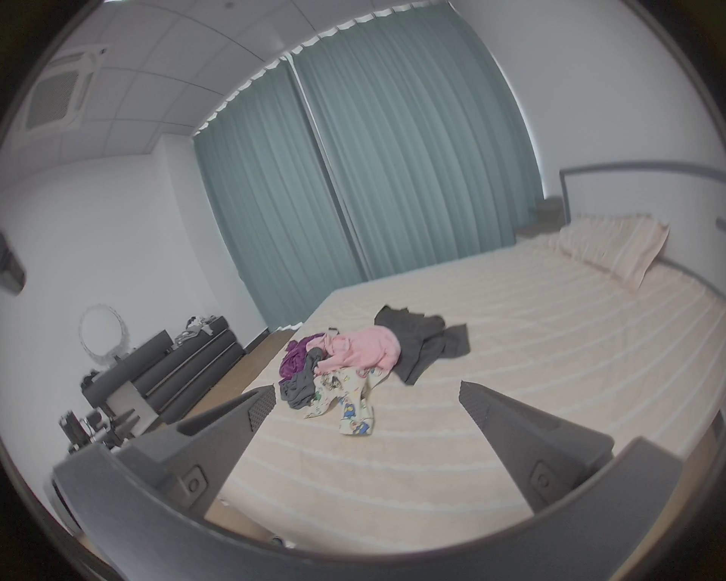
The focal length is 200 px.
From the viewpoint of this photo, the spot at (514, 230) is 141 centimetres away.
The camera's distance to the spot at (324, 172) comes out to 154 centimetres.
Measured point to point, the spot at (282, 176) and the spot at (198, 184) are 125 centimetres apart.
